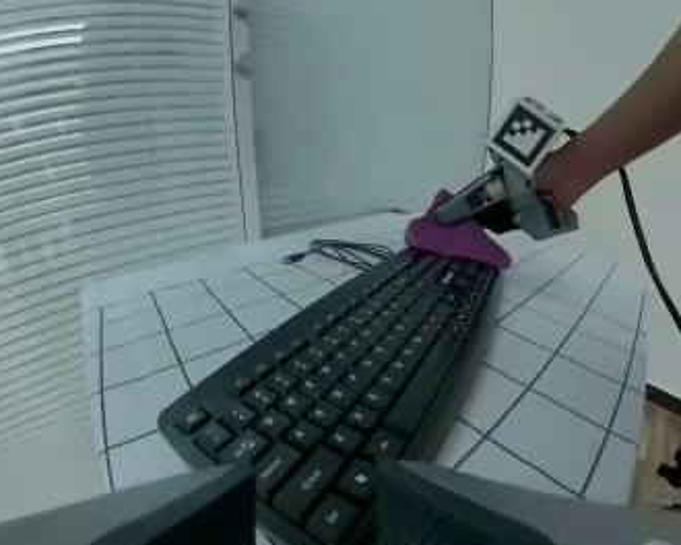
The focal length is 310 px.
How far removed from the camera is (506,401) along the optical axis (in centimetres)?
20.2

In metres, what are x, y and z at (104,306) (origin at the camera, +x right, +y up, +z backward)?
(-0.320, -0.040, -0.356)

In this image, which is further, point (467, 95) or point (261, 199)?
point (467, 95)

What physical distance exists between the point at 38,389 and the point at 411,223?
717 millimetres

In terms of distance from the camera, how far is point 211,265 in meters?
0.490

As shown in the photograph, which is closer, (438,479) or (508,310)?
(438,479)

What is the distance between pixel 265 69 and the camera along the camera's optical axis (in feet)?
1.823

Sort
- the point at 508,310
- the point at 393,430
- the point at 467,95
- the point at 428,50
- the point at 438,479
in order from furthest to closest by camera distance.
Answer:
1. the point at 467,95
2. the point at 428,50
3. the point at 508,310
4. the point at 393,430
5. the point at 438,479

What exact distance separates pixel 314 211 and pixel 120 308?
48.5 cm

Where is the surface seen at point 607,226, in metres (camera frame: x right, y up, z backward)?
(0.801, 0.158, -0.787)

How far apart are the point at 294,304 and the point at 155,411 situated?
0.631 ft

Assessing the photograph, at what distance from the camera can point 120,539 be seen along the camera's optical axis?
0.041 meters

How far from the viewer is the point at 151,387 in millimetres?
215

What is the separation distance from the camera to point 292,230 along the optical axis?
0.703 m

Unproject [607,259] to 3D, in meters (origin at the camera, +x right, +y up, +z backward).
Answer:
(0.556, 0.041, -0.546)

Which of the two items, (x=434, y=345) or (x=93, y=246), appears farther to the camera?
(x=93, y=246)

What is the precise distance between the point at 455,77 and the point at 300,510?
125.4cm

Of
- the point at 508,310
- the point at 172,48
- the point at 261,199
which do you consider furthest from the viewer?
the point at 261,199

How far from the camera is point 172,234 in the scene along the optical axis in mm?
523

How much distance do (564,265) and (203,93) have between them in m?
0.702

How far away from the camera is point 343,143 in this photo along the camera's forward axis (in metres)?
0.740

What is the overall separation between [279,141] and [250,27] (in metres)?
0.231

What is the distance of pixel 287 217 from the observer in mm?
687
